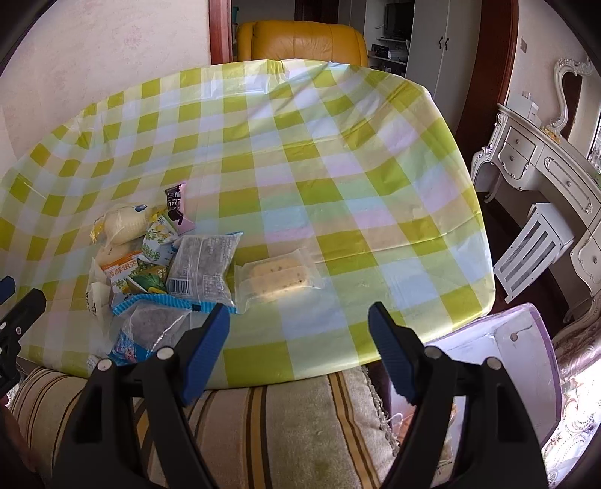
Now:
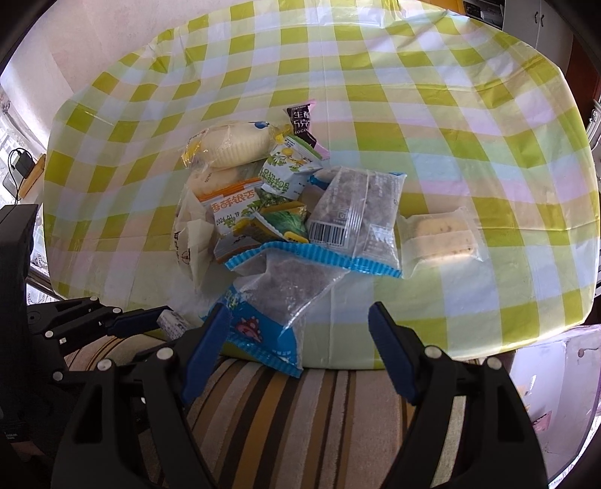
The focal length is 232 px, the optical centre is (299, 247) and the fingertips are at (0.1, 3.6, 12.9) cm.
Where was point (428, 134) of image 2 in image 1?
[283, 191]
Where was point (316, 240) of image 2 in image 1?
[172, 292]
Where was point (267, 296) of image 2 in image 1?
[139, 332]
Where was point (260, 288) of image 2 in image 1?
[134, 326]
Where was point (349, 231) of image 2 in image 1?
[190, 282]
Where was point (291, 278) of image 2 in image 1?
[153, 319]
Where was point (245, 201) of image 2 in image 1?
[130, 268]
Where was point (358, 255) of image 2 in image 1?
[203, 300]
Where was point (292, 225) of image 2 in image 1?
[153, 282]
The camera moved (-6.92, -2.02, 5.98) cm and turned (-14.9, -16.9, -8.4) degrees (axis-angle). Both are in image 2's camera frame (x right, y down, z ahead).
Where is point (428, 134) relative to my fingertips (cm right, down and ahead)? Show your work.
In image 1: (283, 191)
Lens distortion: too large to triangulate
Depth ~ 22.1 cm
Right of the camera ~ 15.3 cm
Down from the camera ~ -13.5 cm
Offset = (right, down, depth) - fingertips = (15.3, -13.5, 22.1) - (0.1, 3.6, 12.9) = (15.2, -17.1, 9.2) cm
Is that point where the fingertips would close? no
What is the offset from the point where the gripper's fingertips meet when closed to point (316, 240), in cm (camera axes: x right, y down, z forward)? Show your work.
In image 1: (172, 292)
Lens distortion: too large to triangulate
Depth ~ 15.6 cm
Right of the camera = (x - centre x) * depth / focal length = (316 - 299) * 15.6 / 232 = 1.1 cm
Down from the camera = (y - centre y) * depth / focal length = (240 - 247) * 15.6 / 232 = -0.5 cm
Offset = (right, down, depth) - fingertips = (1.1, -0.5, 15.6) - (0.1, 3.6, 12.9) = (1.0, -4.1, 2.7) cm
Is that point where the fingertips would close? no
